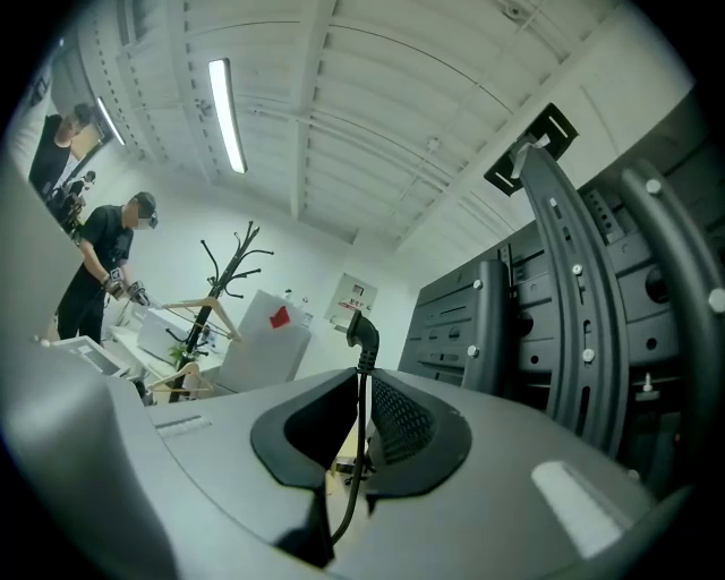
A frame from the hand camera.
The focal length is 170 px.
Operator: how far pixel (421, 187) from pixel (384, 256)
Use metres. Answer in a sentence.
Robot: The Euclidean distance from pixel (421, 187) to pixel (384, 256) measures 1.00 m.
Operator: Measure the straight-line distance from pixel (370, 241) to pixel (258, 196). Use metres. Answer in a sentence.
Robot: Measured in 3D, the distance from pixel (370, 241) to pixel (258, 196) is 1.88 m.
Operator: Give an estimate of the distance between pixel (368, 266) and pixel (312, 274). Use metres. Answer in a sentence.
Robot: The distance separating pixel (368, 266) and pixel (312, 274) is roughly 0.72 m.
